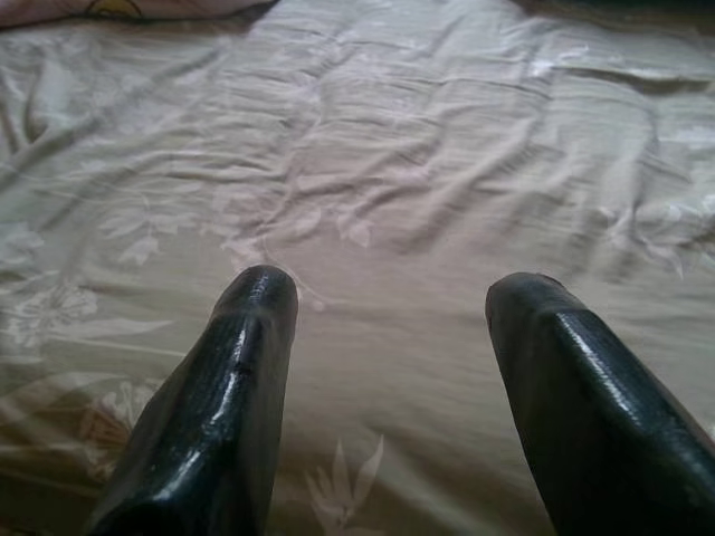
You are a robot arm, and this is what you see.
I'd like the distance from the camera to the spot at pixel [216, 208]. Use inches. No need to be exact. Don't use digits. sixteen inches
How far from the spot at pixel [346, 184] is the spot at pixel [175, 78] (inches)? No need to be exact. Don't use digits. eleven inches
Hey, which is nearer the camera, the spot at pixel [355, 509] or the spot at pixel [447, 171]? the spot at pixel [355, 509]
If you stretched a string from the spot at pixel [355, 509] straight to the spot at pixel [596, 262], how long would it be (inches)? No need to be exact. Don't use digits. eleven inches
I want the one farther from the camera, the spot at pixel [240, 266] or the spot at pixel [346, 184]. the spot at pixel [346, 184]
